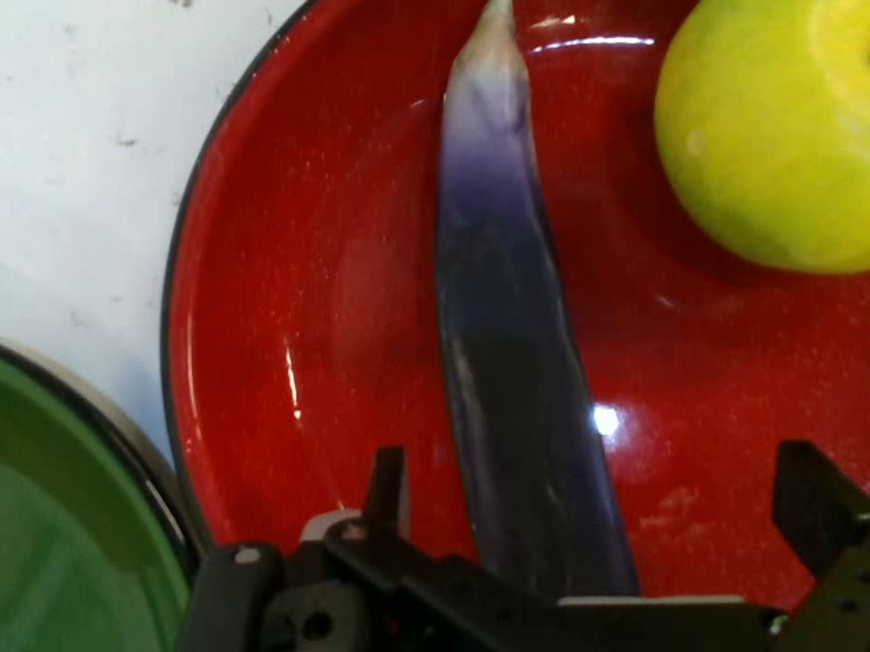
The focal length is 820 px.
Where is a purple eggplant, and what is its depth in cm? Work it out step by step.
Pixel: (551, 537)
Endpoints: (439, 324), (564, 297)
Size in the image = sqrt((564 - 439)^2 + (324 - 297)^2) = 128 px
Actual size: about 3.3 cm
Distance = focal length * actual size / size in the image = 820 * 3.3 / 128 = 21.1 cm
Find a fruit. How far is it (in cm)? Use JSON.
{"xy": [763, 98], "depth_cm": 18.1}
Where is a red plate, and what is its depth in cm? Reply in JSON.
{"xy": [301, 342], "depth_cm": 23.9}
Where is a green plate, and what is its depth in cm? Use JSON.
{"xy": [98, 563], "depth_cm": 23.0}
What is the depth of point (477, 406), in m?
0.21
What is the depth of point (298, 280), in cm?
23.9
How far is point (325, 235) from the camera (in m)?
0.24
